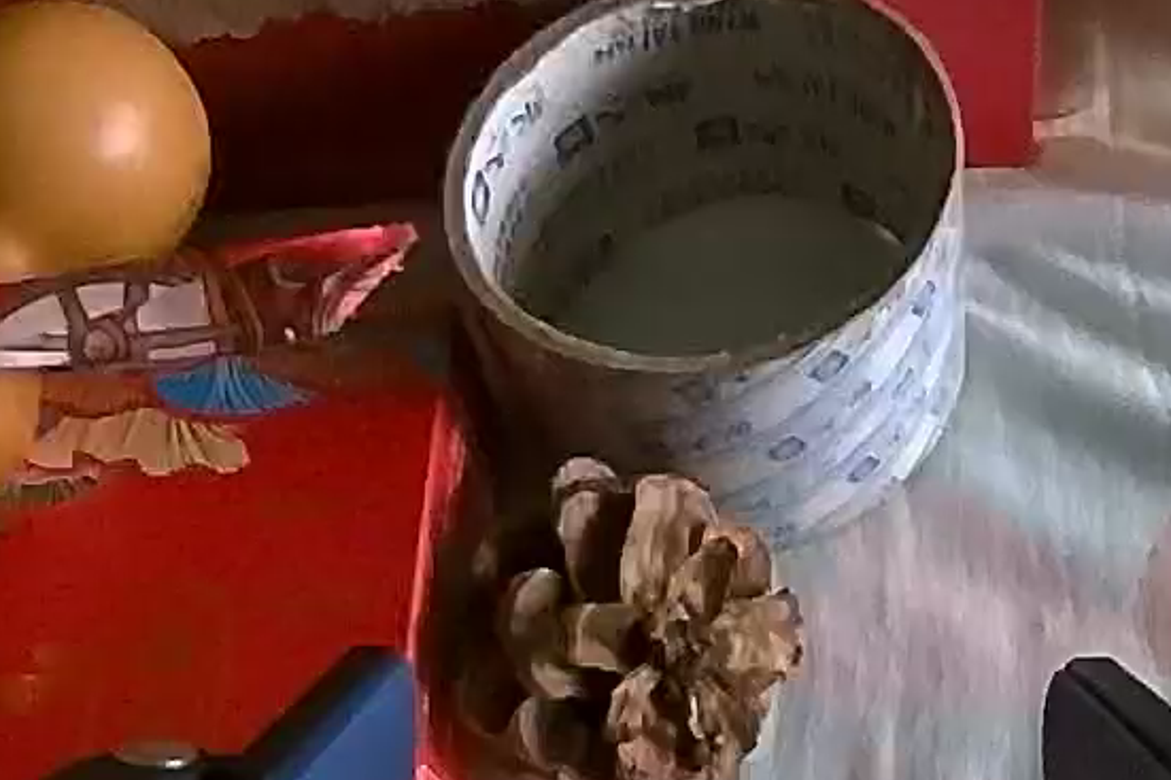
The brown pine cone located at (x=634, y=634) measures 4.7 cm across.
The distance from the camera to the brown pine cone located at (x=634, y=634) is 21.8 cm.
